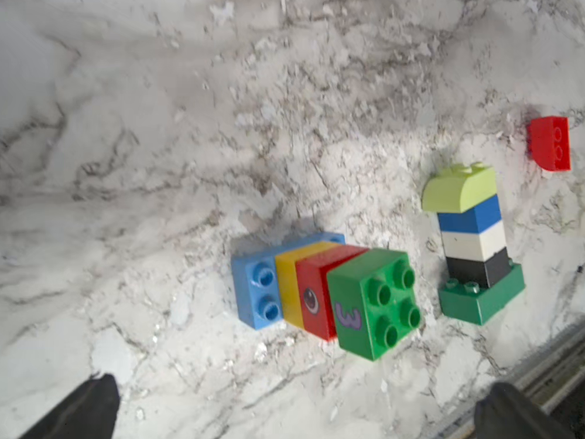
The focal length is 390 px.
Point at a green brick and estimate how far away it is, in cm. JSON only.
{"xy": [376, 314], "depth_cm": 15.5}
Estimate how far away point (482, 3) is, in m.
0.34
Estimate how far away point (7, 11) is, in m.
0.16
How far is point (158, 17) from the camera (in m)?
0.19
